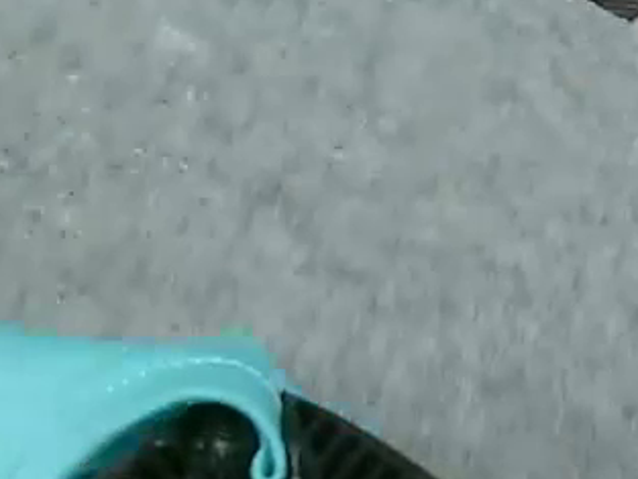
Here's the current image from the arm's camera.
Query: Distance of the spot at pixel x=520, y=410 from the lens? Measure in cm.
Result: Roughly 26.9 cm from the viewpoint.
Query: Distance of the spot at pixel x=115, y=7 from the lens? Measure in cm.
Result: Roughly 28.1 cm from the viewpoint.
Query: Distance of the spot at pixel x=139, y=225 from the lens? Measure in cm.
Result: Roughly 25.0 cm from the viewpoint.
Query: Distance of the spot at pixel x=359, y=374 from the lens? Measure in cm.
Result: Roughly 25.3 cm from the viewpoint.
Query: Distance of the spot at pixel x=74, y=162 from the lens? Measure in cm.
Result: Roughly 25.3 cm from the viewpoint.
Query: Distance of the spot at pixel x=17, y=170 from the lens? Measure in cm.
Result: Roughly 24.6 cm from the viewpoint.
